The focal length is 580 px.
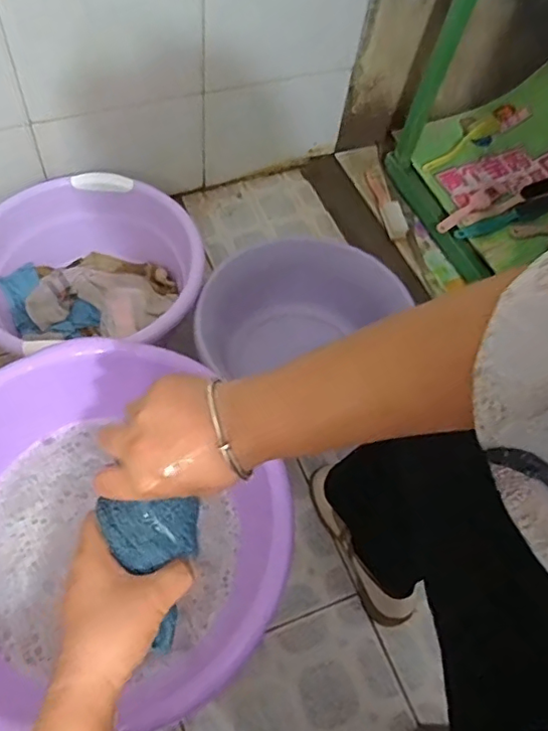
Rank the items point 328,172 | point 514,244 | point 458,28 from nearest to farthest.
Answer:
point 458,28, point 514,244, point 328,172

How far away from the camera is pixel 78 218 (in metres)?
1.067

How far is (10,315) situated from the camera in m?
0.990

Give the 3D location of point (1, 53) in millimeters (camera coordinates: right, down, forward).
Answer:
(-428, -489, 883)

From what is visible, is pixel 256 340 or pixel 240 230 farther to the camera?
pixel 240 230

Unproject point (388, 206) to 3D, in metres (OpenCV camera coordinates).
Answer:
(0.239, -0.333, 1.224)

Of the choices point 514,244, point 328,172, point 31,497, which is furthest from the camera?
point 328,172

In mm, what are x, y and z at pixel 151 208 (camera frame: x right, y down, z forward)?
(-221, -282, 1029)

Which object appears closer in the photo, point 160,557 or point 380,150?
point 160,557

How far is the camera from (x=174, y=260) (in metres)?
1.074

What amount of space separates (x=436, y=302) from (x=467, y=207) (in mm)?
974

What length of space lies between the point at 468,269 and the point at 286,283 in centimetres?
39.0

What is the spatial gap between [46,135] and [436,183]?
2.539ft

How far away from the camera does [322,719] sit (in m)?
0.782

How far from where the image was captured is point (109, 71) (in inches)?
38.58

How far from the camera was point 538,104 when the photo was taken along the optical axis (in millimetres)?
1306

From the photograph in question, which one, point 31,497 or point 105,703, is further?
point 31,497

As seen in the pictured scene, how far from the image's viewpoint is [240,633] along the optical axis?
1.714ft

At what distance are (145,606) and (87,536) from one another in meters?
0.065

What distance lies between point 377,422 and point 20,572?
1.484 ft

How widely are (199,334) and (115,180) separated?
346 millimetres

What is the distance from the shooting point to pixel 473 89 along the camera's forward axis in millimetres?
1374

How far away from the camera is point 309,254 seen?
3.250ft
